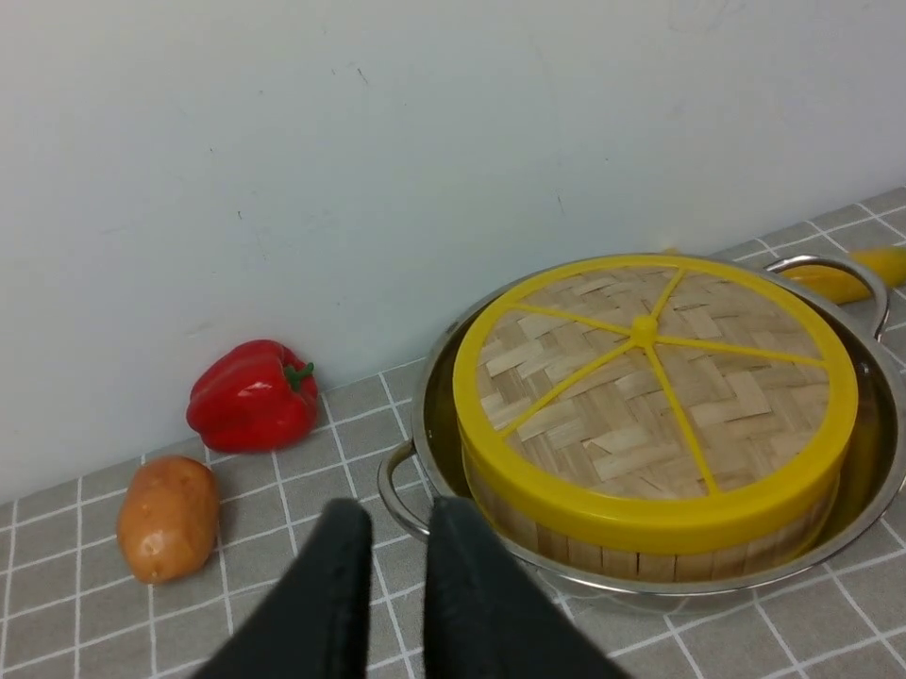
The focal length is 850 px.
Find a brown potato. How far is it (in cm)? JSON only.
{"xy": [169, 510], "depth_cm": 52.2}
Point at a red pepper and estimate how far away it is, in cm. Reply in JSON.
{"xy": [252, 408], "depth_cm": 58.0}
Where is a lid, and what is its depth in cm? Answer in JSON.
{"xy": [655, 392], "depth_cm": 47.8}
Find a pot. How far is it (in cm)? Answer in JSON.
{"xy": [878, 463], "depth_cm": 47.3}
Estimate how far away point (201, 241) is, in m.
0.554
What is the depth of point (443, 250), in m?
0.623
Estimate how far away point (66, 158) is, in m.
0.497
